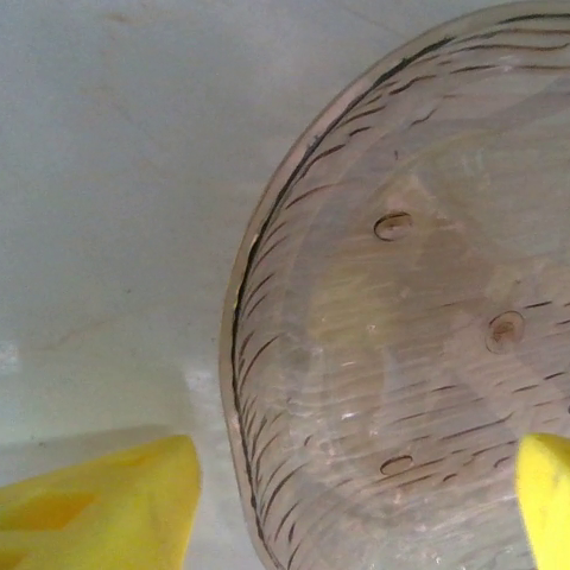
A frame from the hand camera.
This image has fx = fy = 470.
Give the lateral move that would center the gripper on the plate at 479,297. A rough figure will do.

right 3 cm

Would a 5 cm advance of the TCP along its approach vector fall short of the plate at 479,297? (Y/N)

N

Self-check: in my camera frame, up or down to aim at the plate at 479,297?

up

